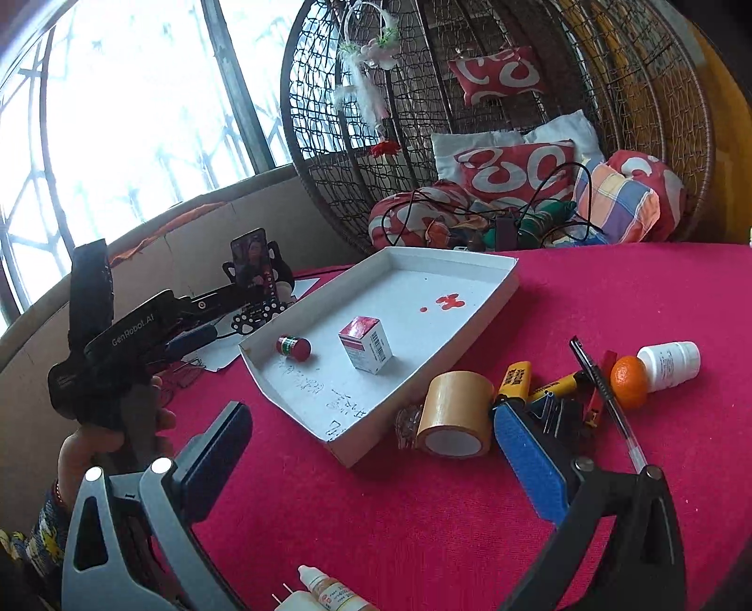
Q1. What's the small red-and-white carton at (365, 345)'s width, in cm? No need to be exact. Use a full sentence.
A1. To grasp the small red-and-white carton at (365, 345), the gripper must open about 4 cm.

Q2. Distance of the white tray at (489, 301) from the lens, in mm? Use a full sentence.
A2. The white tray at (489, 301) lies at roughly 279 mm from the camera.

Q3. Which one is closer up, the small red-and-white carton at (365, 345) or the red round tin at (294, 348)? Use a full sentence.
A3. Of the small red-and-white carton at (365, 345) and the red round tin at (294, 348), nearest the camera position is the small red-and-white carton.

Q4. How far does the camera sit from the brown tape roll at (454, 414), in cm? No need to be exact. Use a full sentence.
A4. Seen from the camera, the brown tape roll at (454, 414) lies at a depth of 17 cm.

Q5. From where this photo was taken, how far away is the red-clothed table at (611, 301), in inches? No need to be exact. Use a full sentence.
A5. Looking through the camera, the red-clothed table at (611, 301) is about 10 in away.

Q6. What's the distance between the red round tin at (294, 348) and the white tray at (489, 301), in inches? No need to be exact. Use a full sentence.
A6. The estimated distance from the white tray at (489, 301) to the red round tin at (294, 348) is 9 in.

